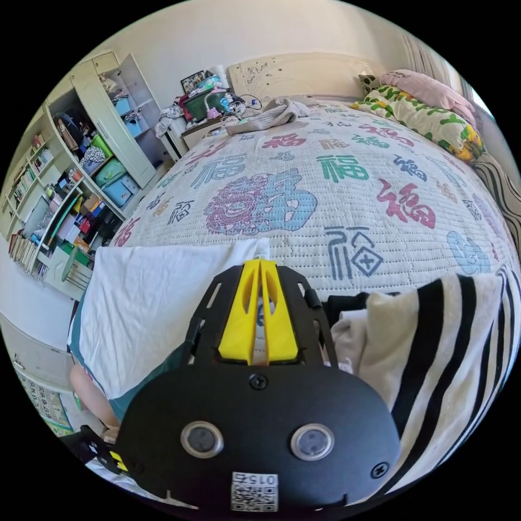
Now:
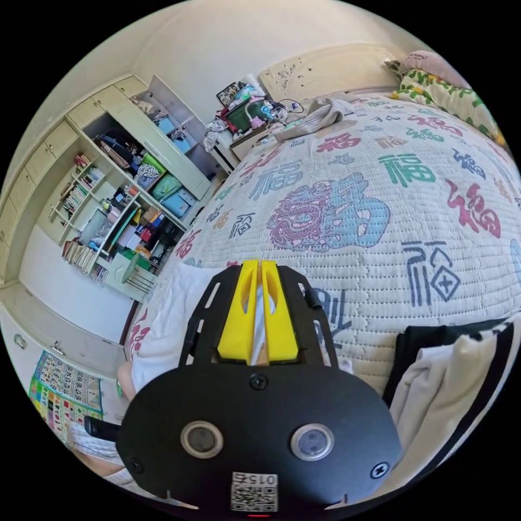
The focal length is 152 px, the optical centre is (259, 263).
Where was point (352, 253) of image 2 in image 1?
[278, 235]
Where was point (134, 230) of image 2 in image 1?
[74, 220]
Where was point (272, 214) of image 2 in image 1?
[209, 202]
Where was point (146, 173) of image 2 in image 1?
[92, 157]
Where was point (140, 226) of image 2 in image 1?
[80, 215]
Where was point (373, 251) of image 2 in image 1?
[297, 234]
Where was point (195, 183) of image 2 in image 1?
[140, 170]
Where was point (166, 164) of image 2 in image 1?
[114, 148]
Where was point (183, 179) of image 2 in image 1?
[129, 165]
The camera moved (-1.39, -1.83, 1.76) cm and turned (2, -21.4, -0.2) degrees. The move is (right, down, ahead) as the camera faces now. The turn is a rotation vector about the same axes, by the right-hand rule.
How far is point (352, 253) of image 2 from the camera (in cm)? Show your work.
In image 1: (278, 235)
Lens distortion: too large to triangulate
Depth by eye ≈ 16.6 cm
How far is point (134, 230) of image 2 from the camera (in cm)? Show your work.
In image 1: (74, 220)
Lens distortion: too large to triangulate
Depth by eye ≈ 174.4 cm
